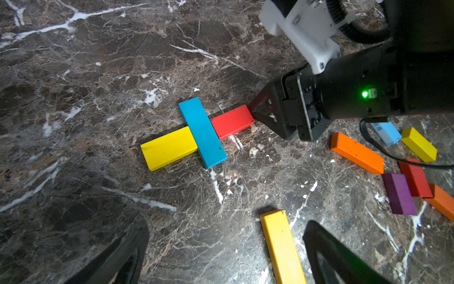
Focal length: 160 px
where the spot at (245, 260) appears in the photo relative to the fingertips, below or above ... Below
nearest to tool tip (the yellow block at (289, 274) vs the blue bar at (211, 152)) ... The blue bar
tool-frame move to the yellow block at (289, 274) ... Right by 7.4 cm; down by 11.9 cm; forward by 3.1 cm
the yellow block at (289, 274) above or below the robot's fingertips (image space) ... Below
